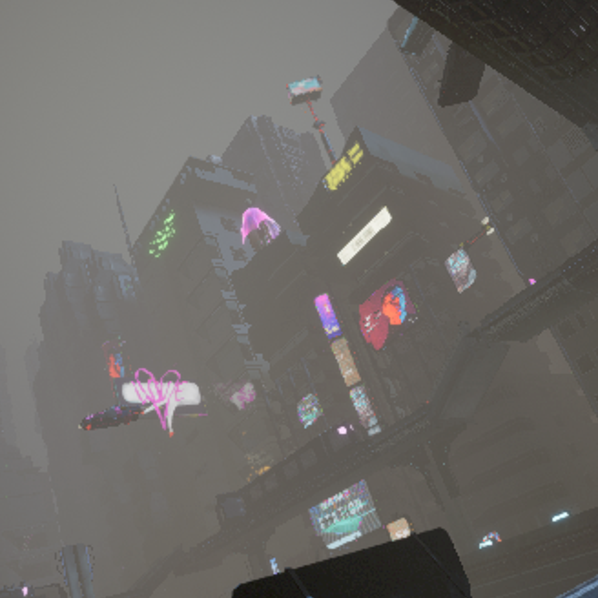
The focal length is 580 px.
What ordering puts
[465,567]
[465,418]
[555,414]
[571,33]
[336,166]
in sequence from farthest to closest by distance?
[336,166], [555,414], [465,418], [465,567], [571,33]

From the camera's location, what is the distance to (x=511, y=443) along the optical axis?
46.8m

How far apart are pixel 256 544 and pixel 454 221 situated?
136 feet

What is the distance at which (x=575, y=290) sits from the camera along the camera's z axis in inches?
1413

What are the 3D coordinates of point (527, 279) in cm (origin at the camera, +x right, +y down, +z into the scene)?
(1665, -104, 4312)

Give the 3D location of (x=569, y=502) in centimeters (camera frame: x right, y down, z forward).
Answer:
(2195, 1662, 4502)

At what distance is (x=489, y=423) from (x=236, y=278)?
40.8m

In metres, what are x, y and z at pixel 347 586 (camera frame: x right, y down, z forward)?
(1.17, 6.96, 13.12)

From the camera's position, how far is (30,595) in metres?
50.6

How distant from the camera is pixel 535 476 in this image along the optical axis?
4491 centimetres

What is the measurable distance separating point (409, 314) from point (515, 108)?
61.9 feet

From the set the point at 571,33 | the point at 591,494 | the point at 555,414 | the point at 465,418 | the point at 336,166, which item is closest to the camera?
the point at 571,33

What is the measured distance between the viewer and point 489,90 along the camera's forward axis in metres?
53.6

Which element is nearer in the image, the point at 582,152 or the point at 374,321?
the point at 582,152

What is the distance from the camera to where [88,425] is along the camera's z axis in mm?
43343

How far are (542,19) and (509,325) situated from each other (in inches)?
864

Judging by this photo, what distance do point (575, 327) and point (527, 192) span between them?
1236cm

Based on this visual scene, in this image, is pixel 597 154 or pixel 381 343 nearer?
pixel 597 154

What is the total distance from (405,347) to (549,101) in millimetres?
34149

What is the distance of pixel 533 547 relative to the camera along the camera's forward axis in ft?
112

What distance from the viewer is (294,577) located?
481 inches

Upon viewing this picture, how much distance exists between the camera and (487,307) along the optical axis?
59388 mm

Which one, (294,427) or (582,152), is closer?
(582,152)
